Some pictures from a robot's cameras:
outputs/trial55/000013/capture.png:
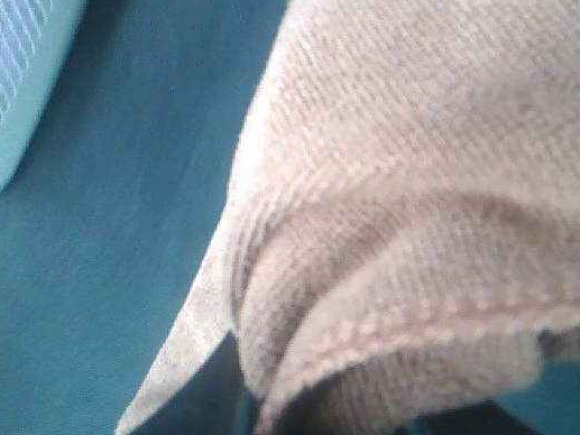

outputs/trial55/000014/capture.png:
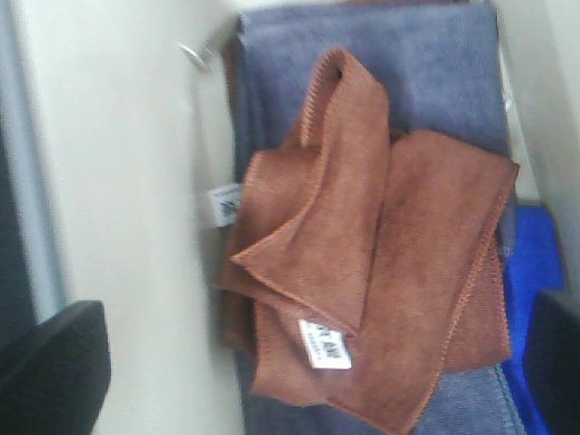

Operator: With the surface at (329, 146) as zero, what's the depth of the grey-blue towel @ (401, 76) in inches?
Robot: ~2.1 inches.
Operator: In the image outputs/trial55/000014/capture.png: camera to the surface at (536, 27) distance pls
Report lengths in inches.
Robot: ~14.6 inches.
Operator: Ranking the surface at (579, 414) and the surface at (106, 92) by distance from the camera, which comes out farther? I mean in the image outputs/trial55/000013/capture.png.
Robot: The surface at (106, 92).
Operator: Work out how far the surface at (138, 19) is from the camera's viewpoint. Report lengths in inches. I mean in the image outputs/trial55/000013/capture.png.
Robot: ~15.0 inches.
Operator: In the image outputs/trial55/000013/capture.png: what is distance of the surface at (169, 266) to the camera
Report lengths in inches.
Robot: ~14.6 inches.
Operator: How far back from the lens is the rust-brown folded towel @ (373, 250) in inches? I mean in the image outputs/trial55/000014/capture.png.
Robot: ~12.6 inches.
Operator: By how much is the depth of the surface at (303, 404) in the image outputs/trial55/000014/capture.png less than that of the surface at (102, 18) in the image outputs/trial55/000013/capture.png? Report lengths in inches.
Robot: 3.5 inches.
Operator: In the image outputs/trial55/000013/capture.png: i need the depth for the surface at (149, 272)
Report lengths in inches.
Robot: ~14.9 inches.
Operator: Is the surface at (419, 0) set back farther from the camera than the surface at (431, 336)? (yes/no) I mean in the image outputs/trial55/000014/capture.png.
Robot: Yes.
